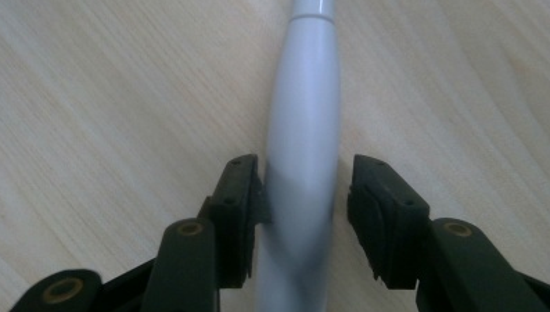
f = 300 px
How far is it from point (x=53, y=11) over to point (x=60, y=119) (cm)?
About 4.3 centimetres.
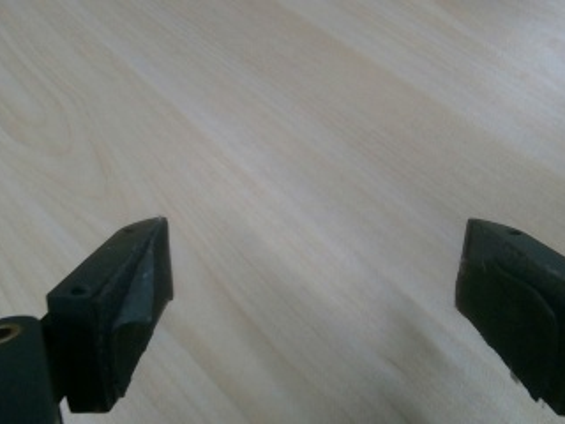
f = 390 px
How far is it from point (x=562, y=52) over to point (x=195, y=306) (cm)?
About 19.3 centimetres.
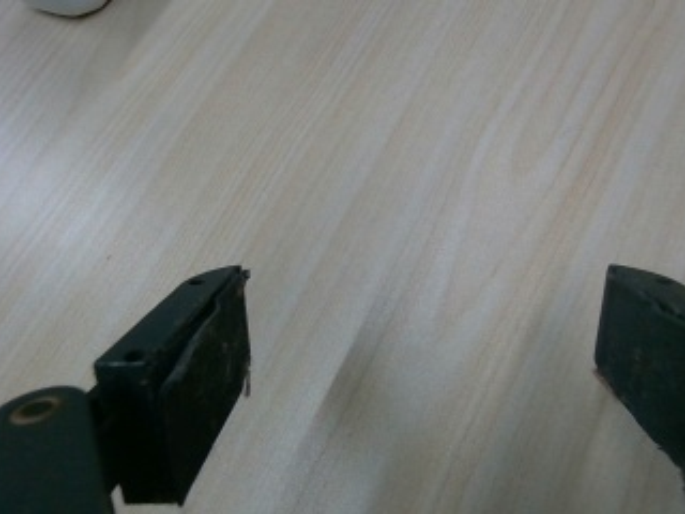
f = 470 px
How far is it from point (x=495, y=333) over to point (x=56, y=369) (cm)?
About 13.6 centimetres.
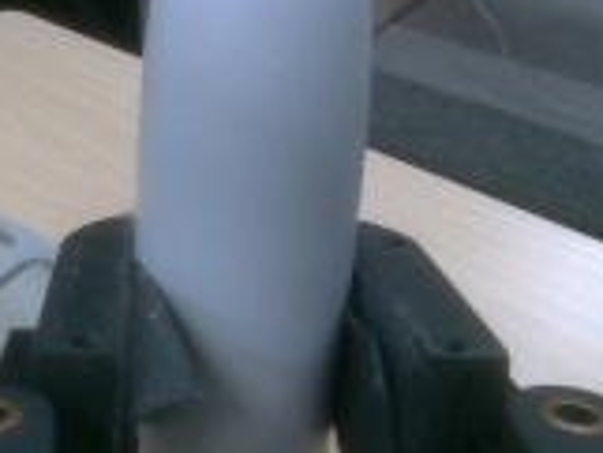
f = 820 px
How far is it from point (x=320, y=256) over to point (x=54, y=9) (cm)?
About 136.8 centimetres.
